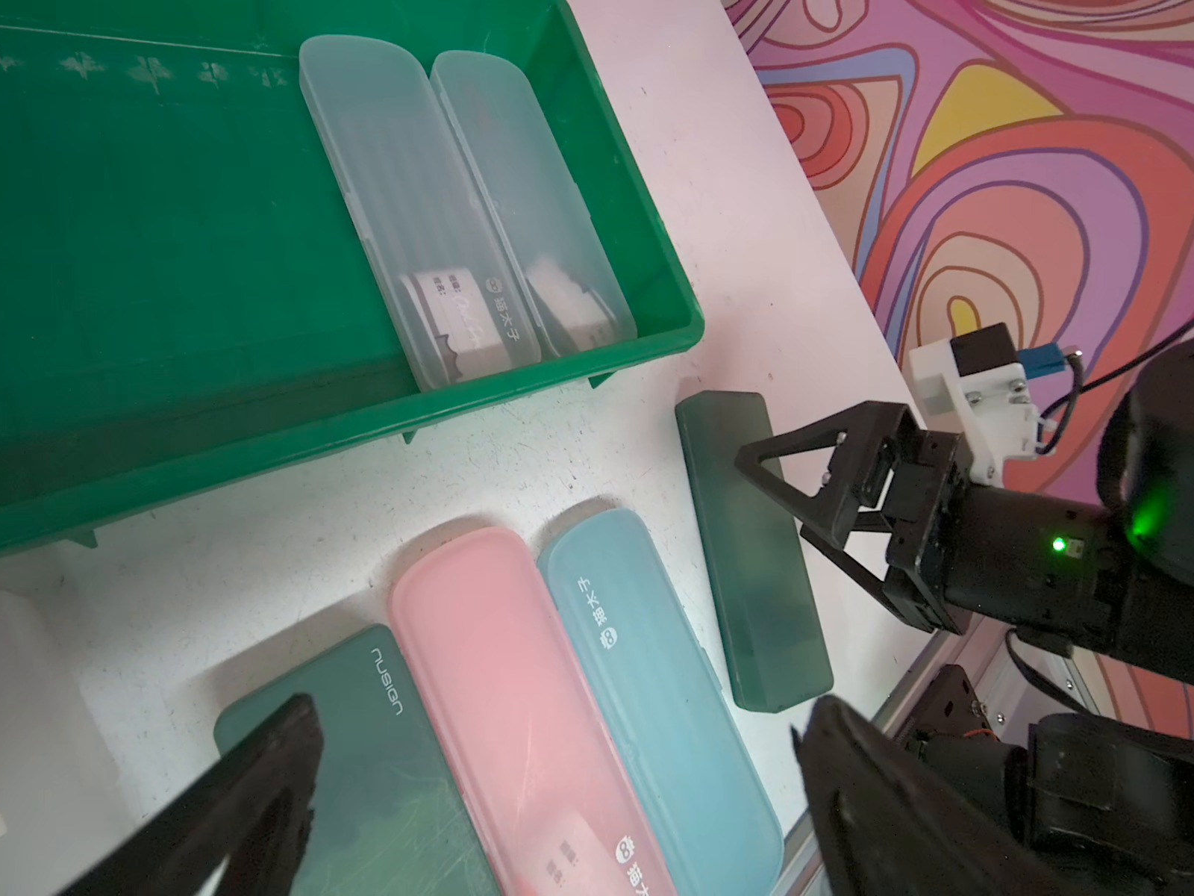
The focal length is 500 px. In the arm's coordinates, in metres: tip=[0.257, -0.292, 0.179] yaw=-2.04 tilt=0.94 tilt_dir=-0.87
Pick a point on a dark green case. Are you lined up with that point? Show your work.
Dark green case: pixel (774, 642)
Where the gripper would land, going straight down: (401, 683)
Offset right in the image ~ 0.237 m
Offset up in the image ~ 0.016 m
Image right, in the arm's axes = (cos(yaw), sin(yaw)) = (cos(-2.04), sin(-2.04)) = (-0.452, -0.892)
Image up, in the arm's axes = (-sin(yaw), cos(yaw)) = (0.892, -0.452)
Move = offset right * image right + offset up * image up = 0.237 * (-0.452, -0.892) + 0.016 * (0.892, -0.452) = (-0.093, -0.219) m
Goal = tip + move = (0.257, -0.292) + (-0.093, -0.219) = (0.164, -0.511) m
Distance to move = sqrt((-0.093)**2 + (-0.219)**2) = 0.238 m
Lined up (within 0.02 m)? 0.238 >= 0.02, so no
